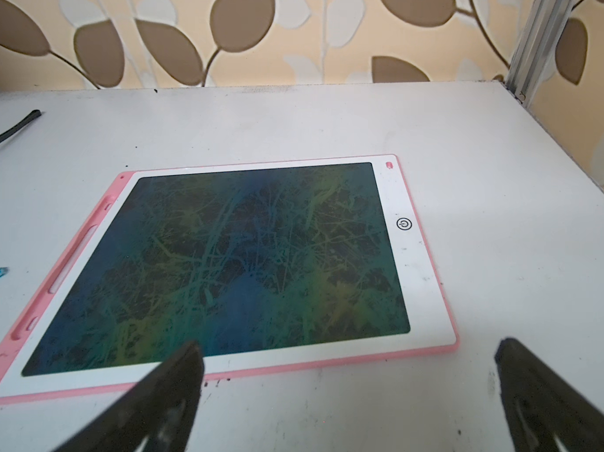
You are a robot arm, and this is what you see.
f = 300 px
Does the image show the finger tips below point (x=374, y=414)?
No
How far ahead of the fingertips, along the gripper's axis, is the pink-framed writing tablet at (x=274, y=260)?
Approximately 4.7 in
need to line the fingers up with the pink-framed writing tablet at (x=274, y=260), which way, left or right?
Left
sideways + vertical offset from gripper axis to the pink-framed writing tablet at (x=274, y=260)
2.1 in to the left / 2.3 in down
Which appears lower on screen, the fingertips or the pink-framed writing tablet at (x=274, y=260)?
The fingertips
